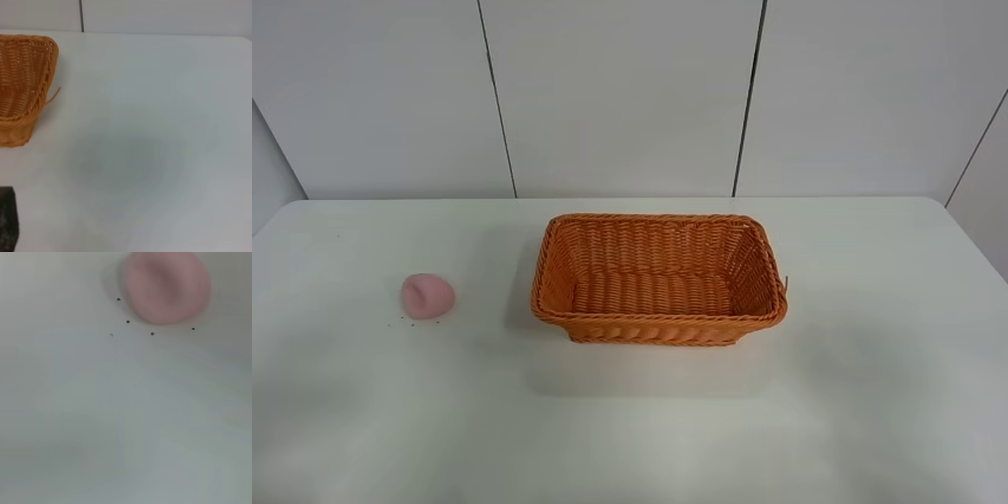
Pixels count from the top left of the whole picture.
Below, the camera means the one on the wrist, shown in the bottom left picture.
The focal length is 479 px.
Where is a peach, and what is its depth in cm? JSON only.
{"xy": [165, 282], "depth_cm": 45.6}
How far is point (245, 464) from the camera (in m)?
0.38
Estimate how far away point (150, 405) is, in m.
0.41
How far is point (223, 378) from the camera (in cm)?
42.0
